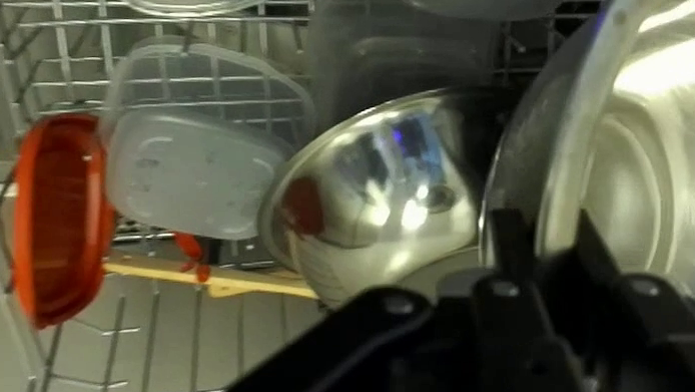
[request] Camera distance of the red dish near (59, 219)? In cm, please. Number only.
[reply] 58.8
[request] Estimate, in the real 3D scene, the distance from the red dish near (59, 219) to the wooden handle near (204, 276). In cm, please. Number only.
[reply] 13.6
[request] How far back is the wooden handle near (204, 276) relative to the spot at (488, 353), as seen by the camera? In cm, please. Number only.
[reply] 56.6
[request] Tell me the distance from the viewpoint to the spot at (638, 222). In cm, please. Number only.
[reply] 22.8
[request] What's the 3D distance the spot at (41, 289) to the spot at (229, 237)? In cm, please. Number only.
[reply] 14.6
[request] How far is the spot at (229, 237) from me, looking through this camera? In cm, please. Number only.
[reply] 62.9
